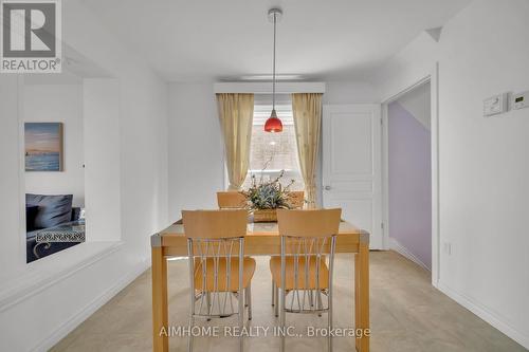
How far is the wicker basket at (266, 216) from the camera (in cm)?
224.0
